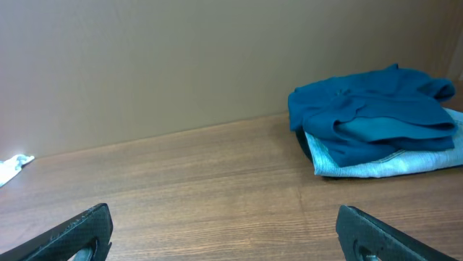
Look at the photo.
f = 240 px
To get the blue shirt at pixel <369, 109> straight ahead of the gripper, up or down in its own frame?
down
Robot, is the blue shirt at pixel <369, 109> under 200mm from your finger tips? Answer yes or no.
no
